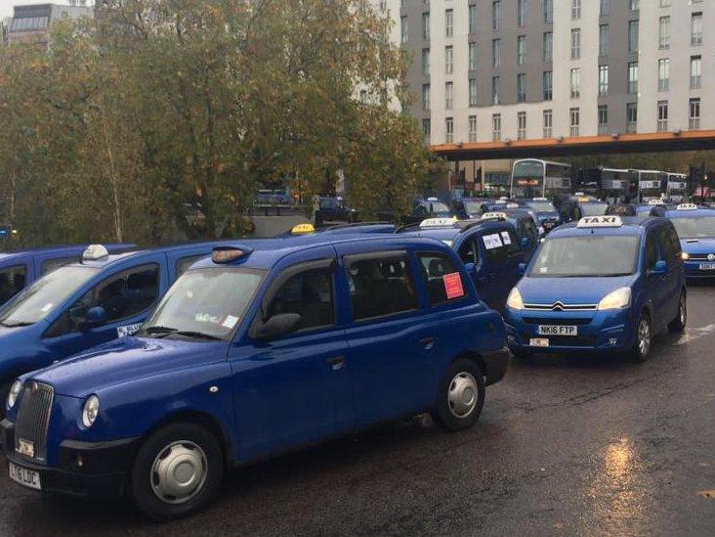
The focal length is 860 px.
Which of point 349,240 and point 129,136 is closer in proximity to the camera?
point 349,240

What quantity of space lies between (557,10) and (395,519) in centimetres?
6412

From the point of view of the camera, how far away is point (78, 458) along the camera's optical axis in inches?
217

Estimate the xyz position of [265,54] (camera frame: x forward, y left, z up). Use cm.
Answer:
(1892, 202, 469)

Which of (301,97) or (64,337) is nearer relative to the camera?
(64,337)

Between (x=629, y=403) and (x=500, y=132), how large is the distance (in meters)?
61.0

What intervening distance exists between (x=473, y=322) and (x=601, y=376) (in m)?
3.03

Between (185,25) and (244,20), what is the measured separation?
1.27 meters

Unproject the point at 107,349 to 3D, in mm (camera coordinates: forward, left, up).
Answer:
(6304, 1813, -590)

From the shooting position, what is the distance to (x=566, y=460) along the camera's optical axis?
684cm

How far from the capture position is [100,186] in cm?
1682

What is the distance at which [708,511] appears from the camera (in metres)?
5.66

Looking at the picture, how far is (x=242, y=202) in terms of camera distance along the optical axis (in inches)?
781

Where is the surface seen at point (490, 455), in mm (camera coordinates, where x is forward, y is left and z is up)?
(7032, -1094, -1531)

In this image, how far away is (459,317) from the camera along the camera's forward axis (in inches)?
305

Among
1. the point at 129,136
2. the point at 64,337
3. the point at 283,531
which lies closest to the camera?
the point at 283,531

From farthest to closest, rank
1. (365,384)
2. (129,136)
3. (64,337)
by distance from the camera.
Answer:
(129,136), (64,337), (365,384)

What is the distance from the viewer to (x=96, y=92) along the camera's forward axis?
18244mm

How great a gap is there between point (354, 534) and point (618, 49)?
6247cm

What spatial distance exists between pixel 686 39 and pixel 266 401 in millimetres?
61038

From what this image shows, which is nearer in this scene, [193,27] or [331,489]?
[331,489]

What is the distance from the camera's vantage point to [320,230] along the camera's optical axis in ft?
44.8

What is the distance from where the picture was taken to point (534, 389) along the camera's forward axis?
951cm
